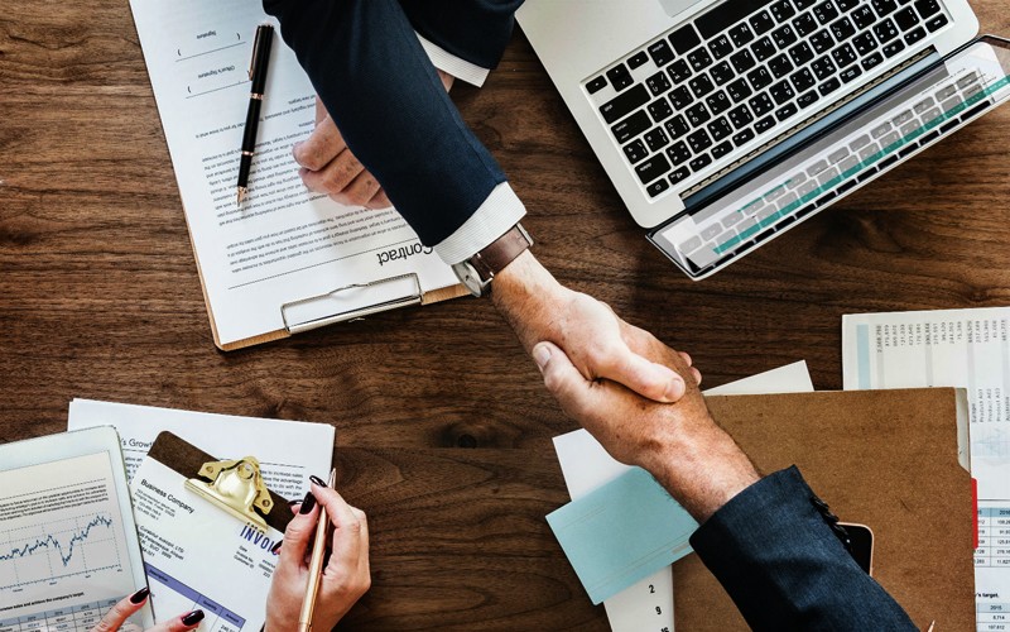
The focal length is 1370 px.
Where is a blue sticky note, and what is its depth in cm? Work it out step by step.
Location: (621, 532)
Opposite edges: (564, 554), (684, 510)
Size in the image = sqrt((684 - 564)^2 + (554 - 510)^2) = 128 px
Real size ≈ 10.0 cm
Distance from the camera = focal length * real size / size in the image = 1370 * 10.0 / 128 = 107.0 cm
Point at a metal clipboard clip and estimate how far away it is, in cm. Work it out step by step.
Location: (351, 302)
Opposite edges: (282, 319), (419, 286)
Size in the image = sqrt((419 - 282)^2 + (319 - 286)^2) = 141 px
Real size ≈ 11.0 cm
Distance from the camera = focal length * real size / size in the image = 1370 * 11.0 / 141 = 106.9 cm
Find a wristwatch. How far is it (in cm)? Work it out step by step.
Location: (493, 261)
Opposite edges: (463, 283), (525, 231)
Size in the image = sqrt((525 - 463)^2 + (283 - 231)^2) = 81 px
Real size ≈ 5.8 cm
Distance from the camera = focal length * real size / size in the image = 1370 * 5.8 / 81 = 98.1 cm
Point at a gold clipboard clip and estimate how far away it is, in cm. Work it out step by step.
Location: (235, 488)
Opposite edges: (200, 470), (272, 507)
Size in the image = sqrt((272 - 200)^2 + (507 - 470)^2) = 81 px
Real size ≈ 6.3 cm
Distance from the camera = focal length * real size / size in the image = 1370 * 6.3 / 81 = 106.6 cm
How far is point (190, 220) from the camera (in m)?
1.07
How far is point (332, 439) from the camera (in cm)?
108.2
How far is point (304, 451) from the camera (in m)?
1.08
